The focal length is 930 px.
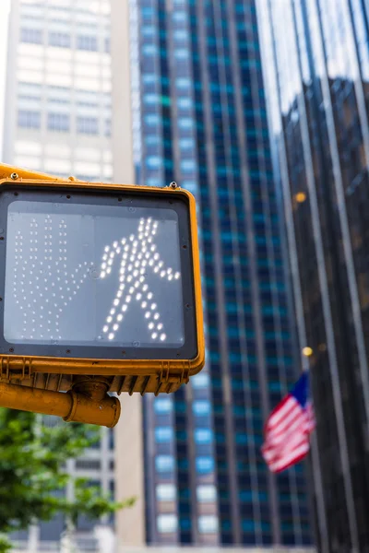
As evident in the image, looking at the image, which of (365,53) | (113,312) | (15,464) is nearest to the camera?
(113,312)

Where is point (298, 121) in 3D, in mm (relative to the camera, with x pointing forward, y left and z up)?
(52812, -6484, 8846)

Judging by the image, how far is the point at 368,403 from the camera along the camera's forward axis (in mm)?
43062

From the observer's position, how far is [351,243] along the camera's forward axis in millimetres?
45188

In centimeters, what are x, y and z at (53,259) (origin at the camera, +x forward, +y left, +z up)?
(280, 40, 5)

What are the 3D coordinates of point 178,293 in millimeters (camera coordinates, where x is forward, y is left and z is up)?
(2805, 18, -52)

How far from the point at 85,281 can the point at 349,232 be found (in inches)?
1717

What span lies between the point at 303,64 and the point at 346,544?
2605cm

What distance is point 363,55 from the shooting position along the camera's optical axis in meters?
42.9

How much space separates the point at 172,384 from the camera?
2.75m

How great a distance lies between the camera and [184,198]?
2.96 meters

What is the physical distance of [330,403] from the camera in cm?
4722

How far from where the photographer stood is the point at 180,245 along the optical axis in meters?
2.90

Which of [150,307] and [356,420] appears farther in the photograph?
[356,420]

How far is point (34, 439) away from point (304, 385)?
12.0m

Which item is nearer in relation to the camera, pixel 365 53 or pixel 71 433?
pixel 71 433

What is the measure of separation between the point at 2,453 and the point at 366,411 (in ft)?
99.1

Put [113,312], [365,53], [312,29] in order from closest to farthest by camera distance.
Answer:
[113,312] → [365,53] → [312,29]

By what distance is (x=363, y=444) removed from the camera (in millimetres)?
43156

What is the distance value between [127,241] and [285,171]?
5296 centimetres

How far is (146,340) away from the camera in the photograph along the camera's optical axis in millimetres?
2701

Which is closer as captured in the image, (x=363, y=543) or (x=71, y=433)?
(x=71, y=433)

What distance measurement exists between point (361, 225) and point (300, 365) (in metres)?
16.2
